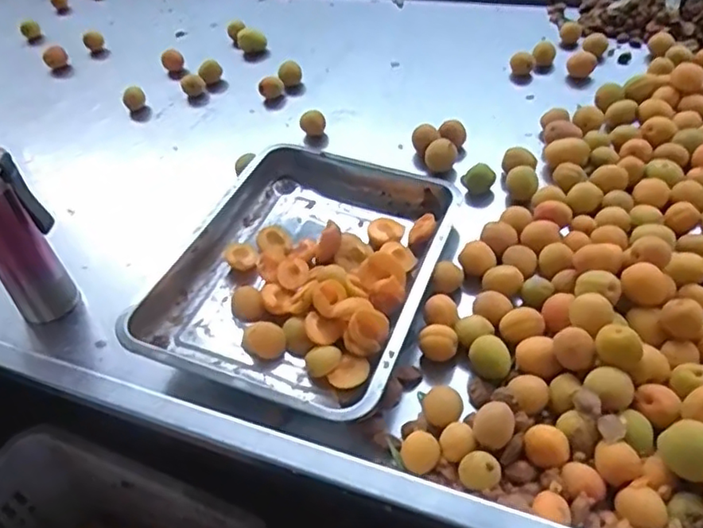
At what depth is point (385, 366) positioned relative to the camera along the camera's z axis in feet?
1.800

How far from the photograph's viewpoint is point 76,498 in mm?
793

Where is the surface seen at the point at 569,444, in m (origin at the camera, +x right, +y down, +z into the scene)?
(0.173, 0.144, 0.490)

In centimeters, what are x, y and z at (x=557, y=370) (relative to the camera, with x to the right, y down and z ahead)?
(18.1, 9.4, 54.2)

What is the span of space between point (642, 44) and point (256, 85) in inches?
24.17

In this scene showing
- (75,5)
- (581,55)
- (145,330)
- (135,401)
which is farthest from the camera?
(75,5)

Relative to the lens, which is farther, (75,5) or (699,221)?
(75,5)

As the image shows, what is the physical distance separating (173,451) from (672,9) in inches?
37.82

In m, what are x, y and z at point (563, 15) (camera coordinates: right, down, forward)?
(0.362, -0.425, 1.051)

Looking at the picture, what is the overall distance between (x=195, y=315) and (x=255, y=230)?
5.41 inches

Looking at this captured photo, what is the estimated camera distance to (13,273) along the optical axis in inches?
25.33

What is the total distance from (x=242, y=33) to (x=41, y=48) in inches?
16.90

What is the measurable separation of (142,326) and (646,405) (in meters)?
0.462

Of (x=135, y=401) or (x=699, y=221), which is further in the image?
(x=699, y=221)

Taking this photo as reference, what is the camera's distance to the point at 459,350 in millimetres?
588

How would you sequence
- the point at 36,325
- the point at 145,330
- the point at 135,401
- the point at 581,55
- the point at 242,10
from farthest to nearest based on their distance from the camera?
the point at 242,10
the point at 581,55
the point at 36,325
the point at 145,330
the point at 135,401

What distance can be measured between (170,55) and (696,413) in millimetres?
962

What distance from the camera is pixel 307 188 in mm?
776

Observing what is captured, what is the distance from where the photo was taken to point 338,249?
67.8 centimetres

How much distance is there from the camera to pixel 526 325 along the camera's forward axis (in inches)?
22.78

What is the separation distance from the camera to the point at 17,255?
632 millimetres

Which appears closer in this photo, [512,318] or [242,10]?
[512,318]

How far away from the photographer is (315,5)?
1.205 meters
